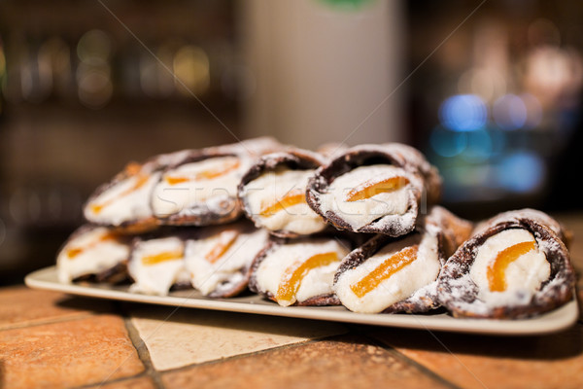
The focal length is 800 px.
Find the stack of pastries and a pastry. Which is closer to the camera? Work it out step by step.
Stack of pastries: pixel (314, 235), depth: about 46.7 cm
Pastry: pixel (509, 268), depth: about 40.0 cm
Comparison: 40.0 < 46.7
Answer: pastry
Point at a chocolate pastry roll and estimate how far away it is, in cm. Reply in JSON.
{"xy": [400, 266], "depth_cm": 41.8}
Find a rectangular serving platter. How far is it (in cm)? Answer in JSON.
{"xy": [316, 313], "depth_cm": 41.4}
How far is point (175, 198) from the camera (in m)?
0.48
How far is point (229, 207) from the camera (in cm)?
47.6
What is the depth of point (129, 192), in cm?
51.9
